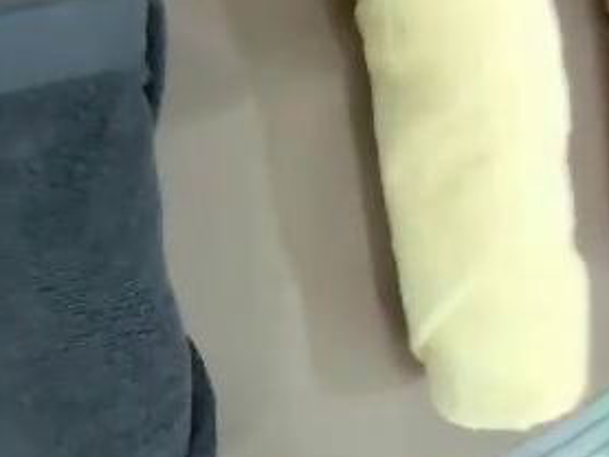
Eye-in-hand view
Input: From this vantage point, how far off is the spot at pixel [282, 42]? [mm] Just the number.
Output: 320
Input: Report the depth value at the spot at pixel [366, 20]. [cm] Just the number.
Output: 31.2
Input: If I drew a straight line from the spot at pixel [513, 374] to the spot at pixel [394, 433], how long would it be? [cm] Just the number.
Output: 8.0
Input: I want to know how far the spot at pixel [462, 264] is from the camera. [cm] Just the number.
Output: 31.5
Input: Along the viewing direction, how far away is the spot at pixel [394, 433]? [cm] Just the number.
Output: 37.4
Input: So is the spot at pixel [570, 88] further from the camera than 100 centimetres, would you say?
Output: No
